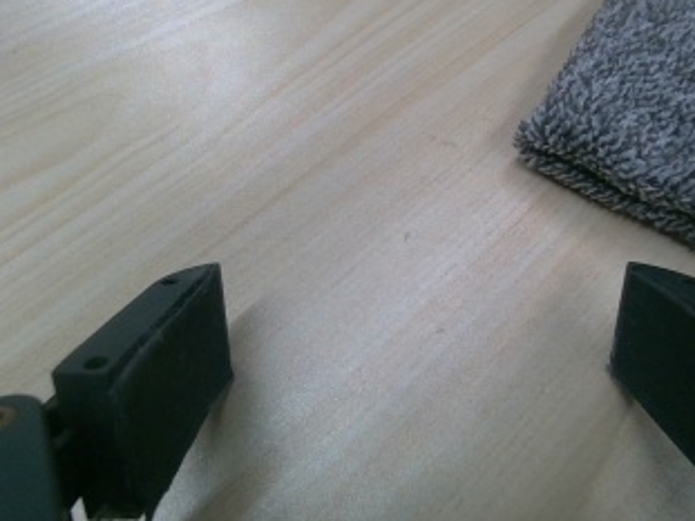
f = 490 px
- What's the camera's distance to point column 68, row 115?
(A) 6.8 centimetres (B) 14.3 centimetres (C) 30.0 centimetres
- (B) 14.3 centimetres
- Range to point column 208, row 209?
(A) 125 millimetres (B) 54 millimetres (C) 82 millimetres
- (A) 125 millimetres
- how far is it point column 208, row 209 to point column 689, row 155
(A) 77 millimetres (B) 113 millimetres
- (B) 113 millimetres
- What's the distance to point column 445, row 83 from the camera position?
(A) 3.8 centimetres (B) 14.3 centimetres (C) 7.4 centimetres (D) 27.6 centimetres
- (B) 14.3 centimetres
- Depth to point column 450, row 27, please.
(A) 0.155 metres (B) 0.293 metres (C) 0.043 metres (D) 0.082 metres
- (A) 0.155 metres
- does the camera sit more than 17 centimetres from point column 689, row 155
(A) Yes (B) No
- (B) No
